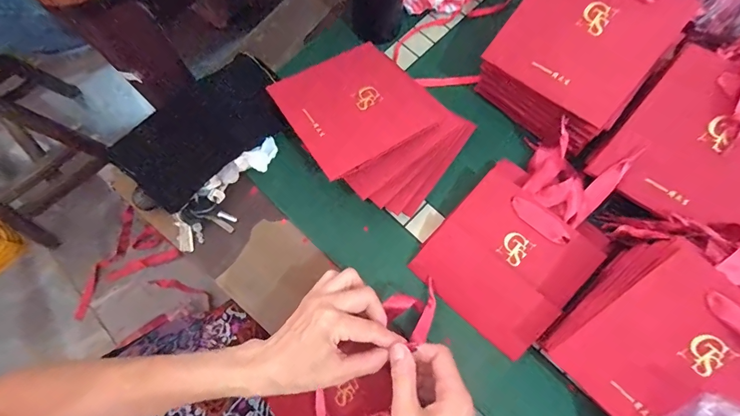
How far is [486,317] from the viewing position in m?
0.38

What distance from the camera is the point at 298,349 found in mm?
308

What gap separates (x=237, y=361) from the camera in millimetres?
319

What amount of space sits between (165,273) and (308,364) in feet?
2.36

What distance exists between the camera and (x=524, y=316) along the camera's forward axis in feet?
1.21

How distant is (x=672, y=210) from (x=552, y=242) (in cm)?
11.7

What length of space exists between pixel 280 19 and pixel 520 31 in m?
0.31

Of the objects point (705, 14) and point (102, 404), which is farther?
point (705, 14)

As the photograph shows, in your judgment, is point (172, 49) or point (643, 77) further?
point (172, 49)

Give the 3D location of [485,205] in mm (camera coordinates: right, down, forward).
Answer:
(121, -3, 391)

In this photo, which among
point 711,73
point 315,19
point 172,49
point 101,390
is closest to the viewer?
point 101,390

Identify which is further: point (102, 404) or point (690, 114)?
point (690, 114)

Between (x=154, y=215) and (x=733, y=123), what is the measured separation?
1.906 feet

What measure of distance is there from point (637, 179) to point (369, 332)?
0.997 feet

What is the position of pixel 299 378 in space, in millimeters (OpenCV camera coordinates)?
(-58, 141, 309)

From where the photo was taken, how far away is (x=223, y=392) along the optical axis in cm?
30.8

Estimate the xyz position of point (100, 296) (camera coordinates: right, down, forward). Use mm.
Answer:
(-628, 205, 870)

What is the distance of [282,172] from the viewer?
438 mm

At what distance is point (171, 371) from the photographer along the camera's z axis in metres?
0.30

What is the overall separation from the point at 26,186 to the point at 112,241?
0.713ft

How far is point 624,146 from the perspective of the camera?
375mm

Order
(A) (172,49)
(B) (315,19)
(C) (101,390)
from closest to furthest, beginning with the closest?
(C) (101,390)
(A) (172,49)
(B) (315,19)

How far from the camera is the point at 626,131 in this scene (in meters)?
0.37
